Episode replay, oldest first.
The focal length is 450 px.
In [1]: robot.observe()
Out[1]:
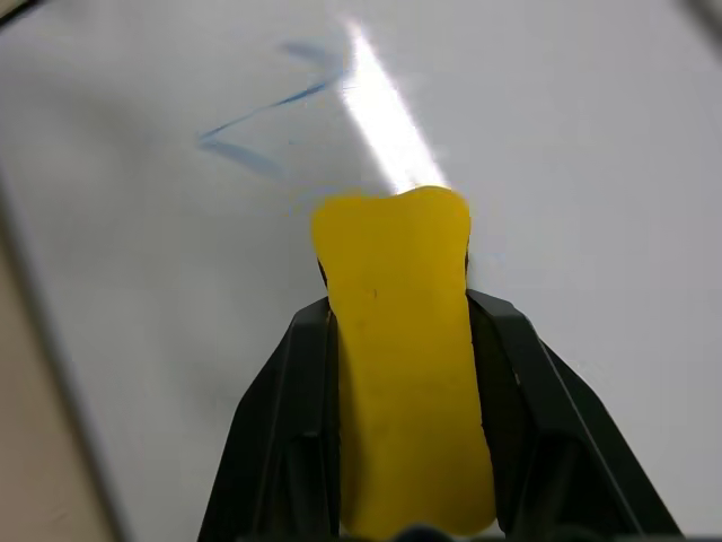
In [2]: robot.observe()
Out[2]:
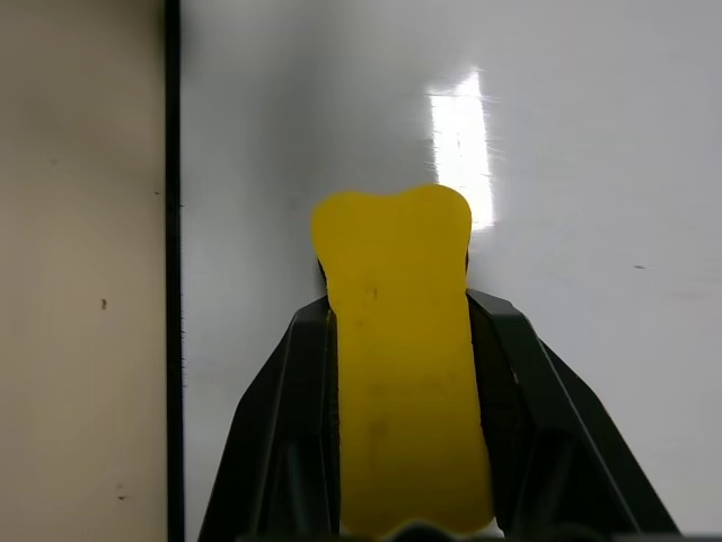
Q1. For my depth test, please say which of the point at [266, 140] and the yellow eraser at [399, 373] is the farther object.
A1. point at [266, 140]

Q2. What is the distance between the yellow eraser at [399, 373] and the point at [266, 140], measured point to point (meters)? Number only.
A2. 0.073

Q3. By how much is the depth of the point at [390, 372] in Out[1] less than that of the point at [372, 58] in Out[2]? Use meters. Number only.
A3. 0.043

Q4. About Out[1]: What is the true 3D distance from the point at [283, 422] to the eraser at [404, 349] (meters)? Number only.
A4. 0.028

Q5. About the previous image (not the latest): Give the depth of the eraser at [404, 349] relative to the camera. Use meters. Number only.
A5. 0.082

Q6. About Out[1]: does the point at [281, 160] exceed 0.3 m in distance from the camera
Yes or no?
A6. No

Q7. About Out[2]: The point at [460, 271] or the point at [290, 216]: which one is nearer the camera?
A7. point at [460, 271]

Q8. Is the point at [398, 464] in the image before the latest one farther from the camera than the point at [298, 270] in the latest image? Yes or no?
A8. No

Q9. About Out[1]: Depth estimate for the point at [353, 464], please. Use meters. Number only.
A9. 0.076

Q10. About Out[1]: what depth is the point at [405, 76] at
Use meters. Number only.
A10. 0.140

